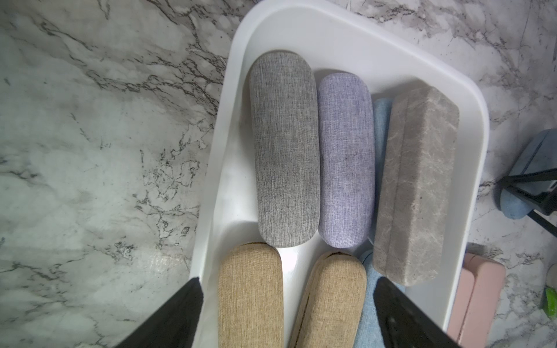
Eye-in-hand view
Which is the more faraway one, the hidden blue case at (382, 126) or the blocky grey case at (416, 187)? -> the hidden blue case
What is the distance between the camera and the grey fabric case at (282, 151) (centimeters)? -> ~15.9 cm
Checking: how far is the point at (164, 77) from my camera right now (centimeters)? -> ~16.3 cm
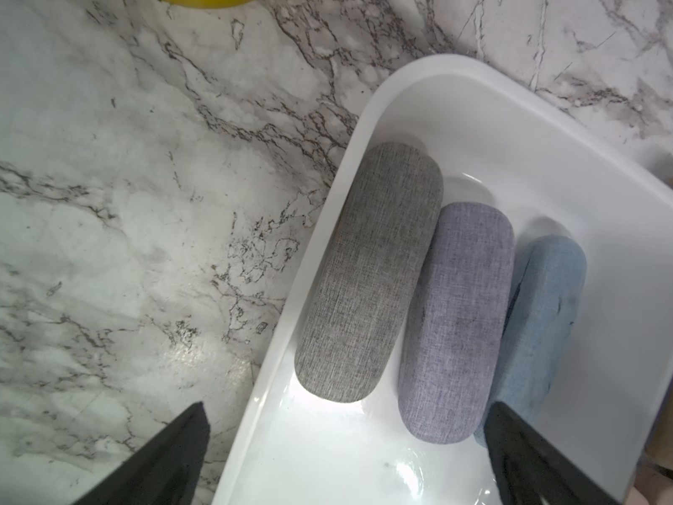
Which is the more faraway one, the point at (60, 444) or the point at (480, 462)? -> the point at (480, 462)
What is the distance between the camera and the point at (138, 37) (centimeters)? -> ~16.7 cm
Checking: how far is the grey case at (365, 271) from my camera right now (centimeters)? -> ~16.7 cm
